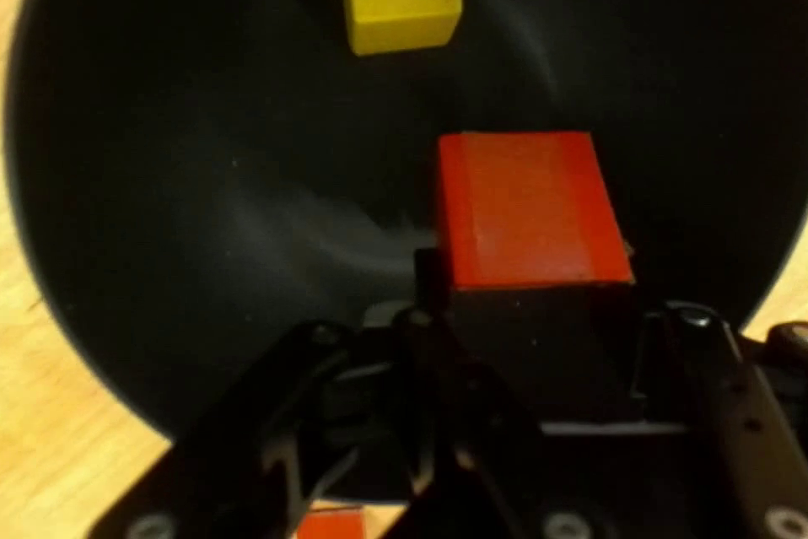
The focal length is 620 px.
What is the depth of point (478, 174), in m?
0.155
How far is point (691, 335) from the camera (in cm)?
12.0
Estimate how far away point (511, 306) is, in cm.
14.2
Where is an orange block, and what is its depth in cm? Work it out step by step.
Position in the image: (528, 229)
Edges: (441, 211), (610, 208)
Apparent size = √((610 - 441)² + (211 - 208)²) = 169 px
True size ≈ 4.2 cm
Depth = focal length × true size / apparent size = 620 × 4.2 / 169 = 15.4 cm
